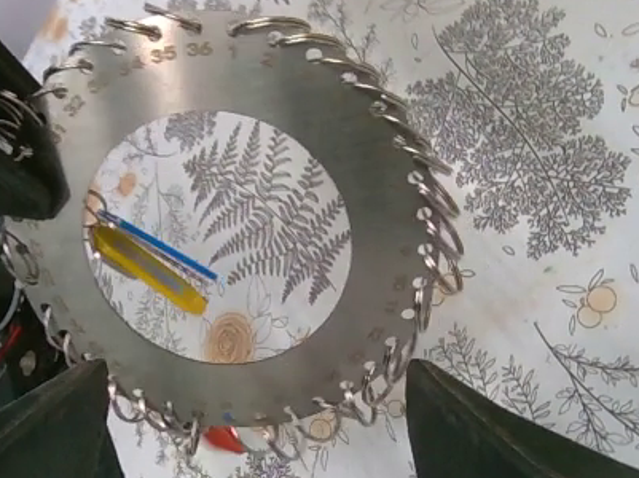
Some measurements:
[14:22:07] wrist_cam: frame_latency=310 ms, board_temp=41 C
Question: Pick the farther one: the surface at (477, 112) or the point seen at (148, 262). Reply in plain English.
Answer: The surface at (477, 112).

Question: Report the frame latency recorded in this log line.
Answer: 310 ms

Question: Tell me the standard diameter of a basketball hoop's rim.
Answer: 18 inches (about 46 cm)

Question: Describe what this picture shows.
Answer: A flat metal ring with numbered holes and small wire rings around its edge is seen above a surface printed with plants, with yellow and blue tag-like items visible through its centre.

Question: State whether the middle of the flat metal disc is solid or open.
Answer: The middle is open, with a large round hole cut through it.

